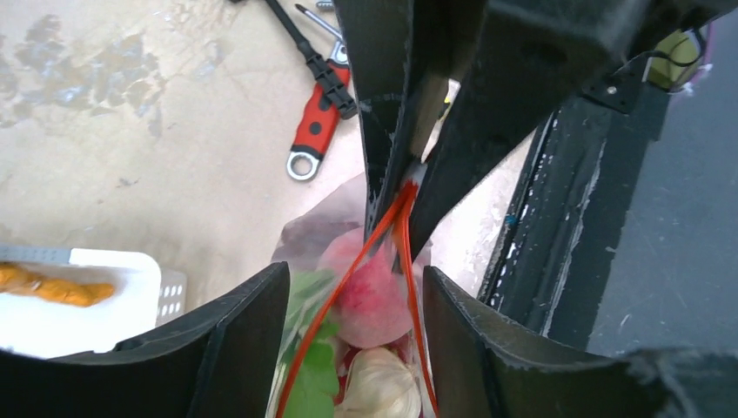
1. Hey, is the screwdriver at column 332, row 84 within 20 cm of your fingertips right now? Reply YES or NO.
NO
